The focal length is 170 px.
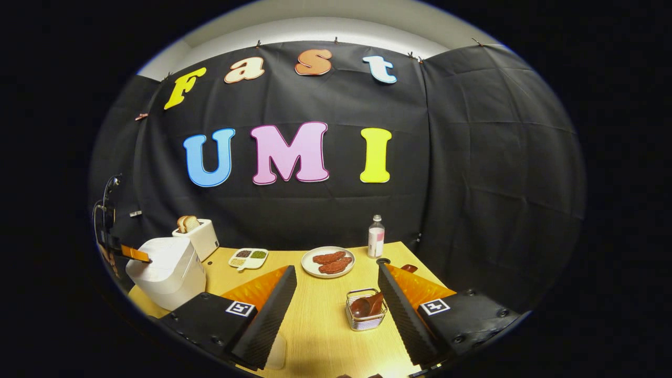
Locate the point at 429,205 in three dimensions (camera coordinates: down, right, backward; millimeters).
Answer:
(87, 602, -970)

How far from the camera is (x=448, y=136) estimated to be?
31.49 inches

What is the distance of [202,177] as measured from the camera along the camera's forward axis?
648mm

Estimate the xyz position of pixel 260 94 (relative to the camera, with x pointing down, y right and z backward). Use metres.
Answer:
(-0.564, -0.385, -0.643)

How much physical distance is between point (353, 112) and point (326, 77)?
0.923ft

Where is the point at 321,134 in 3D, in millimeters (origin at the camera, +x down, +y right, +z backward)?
(-317, -74, -752)

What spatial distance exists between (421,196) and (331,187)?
22.90 inches

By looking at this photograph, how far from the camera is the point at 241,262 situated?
21.70 inches

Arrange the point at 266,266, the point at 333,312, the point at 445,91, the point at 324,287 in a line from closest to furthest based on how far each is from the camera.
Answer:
the point at 333,312 < the point at 324,287 < the point at 266,266 < the point at 445,91

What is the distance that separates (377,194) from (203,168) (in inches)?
36.70

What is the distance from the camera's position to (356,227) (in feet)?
2.877

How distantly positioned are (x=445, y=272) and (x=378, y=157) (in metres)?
0.899

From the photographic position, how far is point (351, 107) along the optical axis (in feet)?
2.537

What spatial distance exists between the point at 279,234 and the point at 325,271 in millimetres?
360

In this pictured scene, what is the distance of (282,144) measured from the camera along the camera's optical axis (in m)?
0.716

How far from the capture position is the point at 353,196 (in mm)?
846

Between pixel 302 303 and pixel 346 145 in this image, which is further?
pixel 346 145

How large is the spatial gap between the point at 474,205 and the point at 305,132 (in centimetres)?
95.7

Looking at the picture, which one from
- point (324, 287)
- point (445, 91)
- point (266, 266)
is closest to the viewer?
point (324, 287)

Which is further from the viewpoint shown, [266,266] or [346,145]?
[346,145]

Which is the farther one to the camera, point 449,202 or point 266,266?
point 449,202

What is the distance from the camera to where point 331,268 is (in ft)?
1.825

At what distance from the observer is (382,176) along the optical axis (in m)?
0.872
